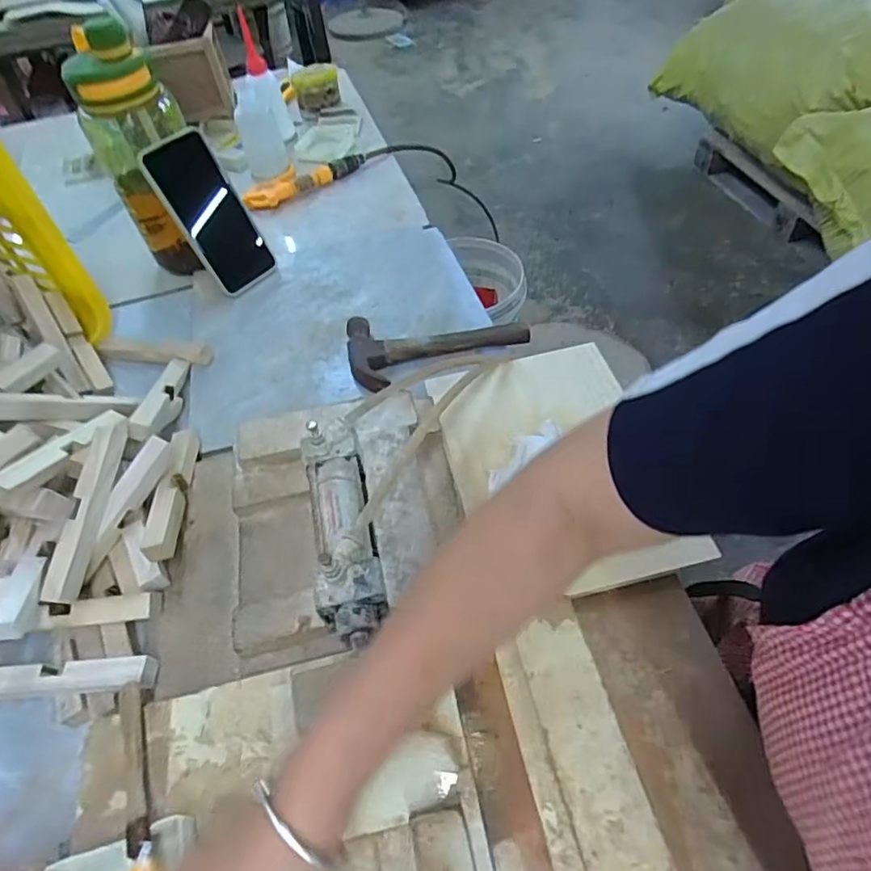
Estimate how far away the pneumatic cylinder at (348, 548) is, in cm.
40.0
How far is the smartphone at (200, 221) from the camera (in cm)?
64.8
